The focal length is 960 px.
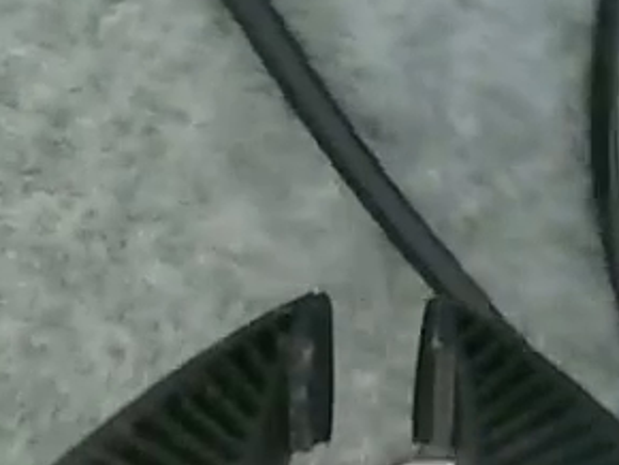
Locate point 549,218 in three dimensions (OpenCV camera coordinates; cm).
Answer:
(3.4, -0.2, 13.6)

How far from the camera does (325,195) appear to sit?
0.133 meters

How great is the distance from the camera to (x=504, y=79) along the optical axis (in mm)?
126

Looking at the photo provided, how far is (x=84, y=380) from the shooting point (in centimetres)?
14.5

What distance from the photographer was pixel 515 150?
13.1 centimetres

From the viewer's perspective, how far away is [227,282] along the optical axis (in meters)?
0.139

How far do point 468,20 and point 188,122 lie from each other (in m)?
0.039

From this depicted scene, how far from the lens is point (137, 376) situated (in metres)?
0.145

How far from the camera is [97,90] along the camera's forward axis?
0.124m

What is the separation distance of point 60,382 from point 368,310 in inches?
1.76

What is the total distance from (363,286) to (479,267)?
1.7 centimetres

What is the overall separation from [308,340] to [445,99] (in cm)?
3.7

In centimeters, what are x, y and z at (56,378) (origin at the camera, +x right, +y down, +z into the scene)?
(-3.6, 2.0, 14.5)

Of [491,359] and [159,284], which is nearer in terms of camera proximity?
[491,359]

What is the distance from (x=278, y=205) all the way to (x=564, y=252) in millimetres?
43

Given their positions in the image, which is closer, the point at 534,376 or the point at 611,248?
the point at 534,376

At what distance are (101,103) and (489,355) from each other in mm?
58

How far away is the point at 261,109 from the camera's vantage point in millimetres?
126

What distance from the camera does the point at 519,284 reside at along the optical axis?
14.2cm

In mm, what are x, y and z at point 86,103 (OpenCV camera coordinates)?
(-28, -17, 125)
